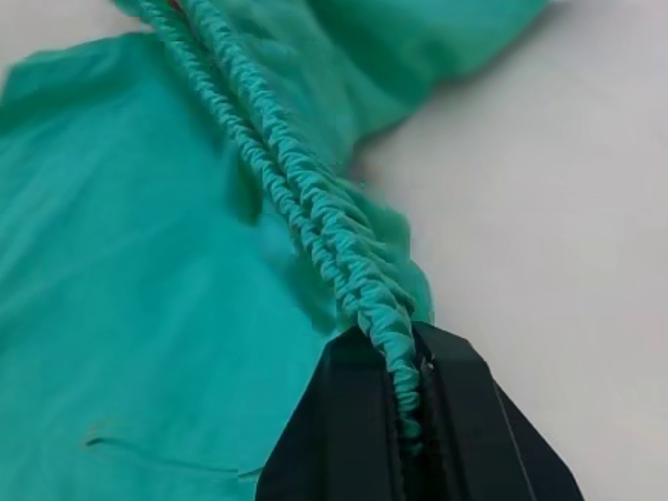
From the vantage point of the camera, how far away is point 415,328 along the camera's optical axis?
8.5cm

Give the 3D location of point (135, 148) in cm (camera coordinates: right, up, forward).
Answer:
(-8.3, 4.3, 25.8)

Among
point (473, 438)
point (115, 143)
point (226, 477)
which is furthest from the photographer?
point (115, 143)

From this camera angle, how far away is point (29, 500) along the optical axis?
0.624 feet

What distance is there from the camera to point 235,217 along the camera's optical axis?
22.9cm

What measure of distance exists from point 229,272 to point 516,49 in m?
0.187

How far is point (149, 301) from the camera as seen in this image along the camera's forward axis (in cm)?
21.2

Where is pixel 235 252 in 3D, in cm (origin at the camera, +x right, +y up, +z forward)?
(-3.6, -0.1, 22.2)

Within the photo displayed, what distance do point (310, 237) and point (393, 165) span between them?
0.174m

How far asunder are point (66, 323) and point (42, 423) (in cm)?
3.5

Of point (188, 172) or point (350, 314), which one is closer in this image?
point (350, 314)

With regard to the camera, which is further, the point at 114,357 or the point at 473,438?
the point at 114,357

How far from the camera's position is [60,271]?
228mm

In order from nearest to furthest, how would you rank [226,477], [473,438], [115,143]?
[473,438] → [226,477] → [115,143]

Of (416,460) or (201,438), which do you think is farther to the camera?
(201,438)

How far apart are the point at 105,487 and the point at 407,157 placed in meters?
0.174

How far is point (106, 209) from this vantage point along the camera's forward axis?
0.246m

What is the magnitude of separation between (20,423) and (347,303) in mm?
171

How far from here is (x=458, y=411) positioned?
0.068 m

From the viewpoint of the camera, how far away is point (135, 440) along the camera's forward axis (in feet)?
0.636

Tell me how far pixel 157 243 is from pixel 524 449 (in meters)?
0.183

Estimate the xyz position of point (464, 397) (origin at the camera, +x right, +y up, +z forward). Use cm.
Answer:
(1.5, -1.7, 6.9)

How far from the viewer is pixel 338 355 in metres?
0.077
